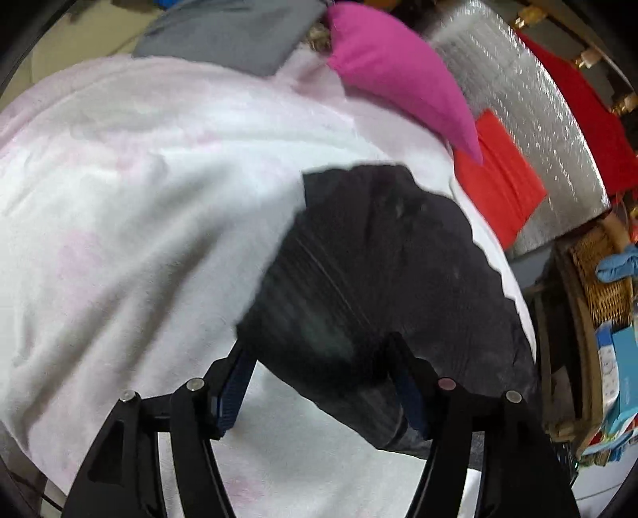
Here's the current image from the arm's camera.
Which of point x=350, y=479 or point x=117, y=338 is the shorter distance from the camera?
1) point x=350, y=479
2) point x=117, y=338
2)
What's the as-the-crow-flies distance from point x=406, y=381 to point x=117, y=338?
1) 28.6 cm
2) 20.4 cm
3) 14.5 cm
3)
Point x=145, y=265 is how far from the camera?
1) 11.8 cm
2) 6.6 cm
1)
